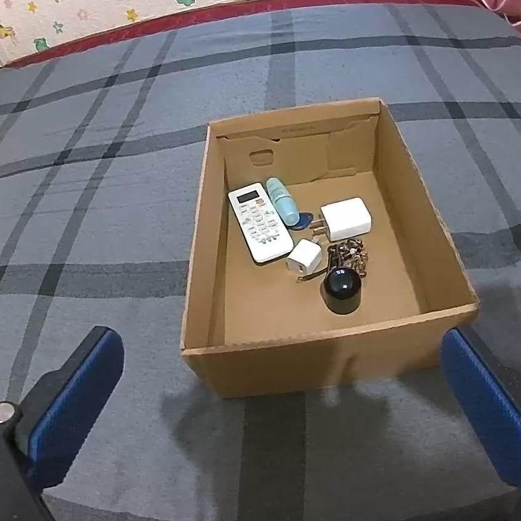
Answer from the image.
- gripper aperture needed for the remote at (259, 223)? Measure in centimetres.
- 4.8 cm.
- So which is further, the black puck at (342, 289) or the teal tube at (281, 200)?
- The teal tube.
